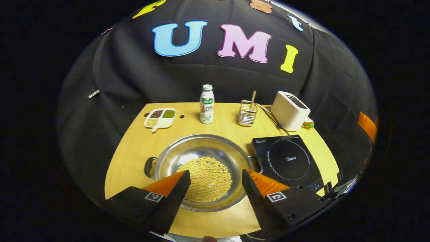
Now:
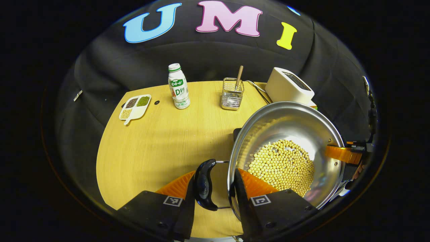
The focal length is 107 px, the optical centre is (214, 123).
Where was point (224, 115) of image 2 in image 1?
[241, 130]
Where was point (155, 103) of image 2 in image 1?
[180, 117]
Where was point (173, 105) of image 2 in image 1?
[198, 120]
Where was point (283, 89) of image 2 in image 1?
[285, 110]
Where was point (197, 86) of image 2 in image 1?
[216, 106]
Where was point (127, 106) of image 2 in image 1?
[151, 116]
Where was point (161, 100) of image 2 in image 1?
[186, 115]
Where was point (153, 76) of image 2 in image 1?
[177, 93]
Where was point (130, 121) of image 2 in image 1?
[157, 129]
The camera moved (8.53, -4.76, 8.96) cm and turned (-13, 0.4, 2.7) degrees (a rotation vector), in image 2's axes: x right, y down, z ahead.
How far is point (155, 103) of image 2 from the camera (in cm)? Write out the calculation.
Match in image 1: (180, 117)
Lens distortion: too large to triangulate
Depth ≈ 44.4 cm
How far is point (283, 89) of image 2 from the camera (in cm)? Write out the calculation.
Match in image 1: (285, 110)
Lens distortion: too large to triangulate
Depth ≈ 35.7 cm
